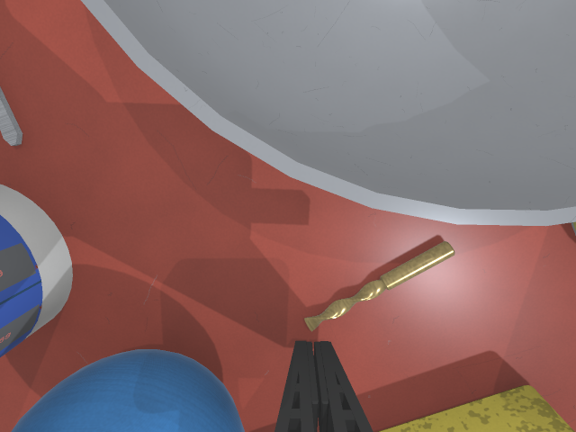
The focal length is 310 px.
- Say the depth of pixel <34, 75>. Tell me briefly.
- Around 10.6 cm.
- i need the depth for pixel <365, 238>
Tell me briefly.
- That's 11.6 cm.
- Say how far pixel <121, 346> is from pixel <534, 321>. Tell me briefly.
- Roughly 16.6 cm.
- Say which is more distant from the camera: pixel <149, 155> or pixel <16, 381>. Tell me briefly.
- My answer is pixel <16, 381>.
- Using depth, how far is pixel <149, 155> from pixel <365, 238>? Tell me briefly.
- My estimate is 8.3 cm.
